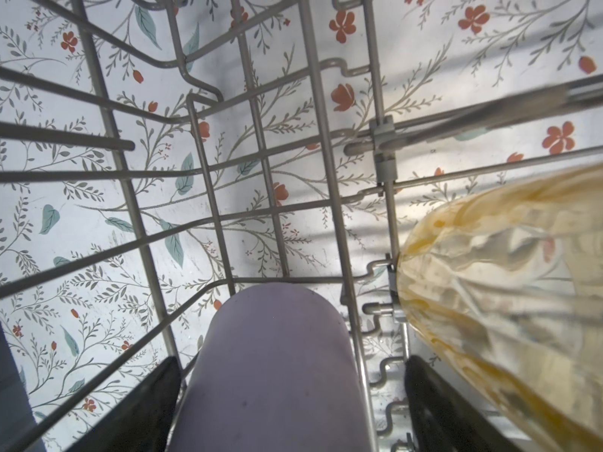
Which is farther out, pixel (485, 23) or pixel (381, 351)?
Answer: pixel (381, 351)
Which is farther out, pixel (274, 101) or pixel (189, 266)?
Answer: pixel (189, 266)
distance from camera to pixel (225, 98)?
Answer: about 0.180 m
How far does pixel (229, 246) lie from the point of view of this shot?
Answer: about 0.199 m
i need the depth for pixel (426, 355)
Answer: about 0.187 m
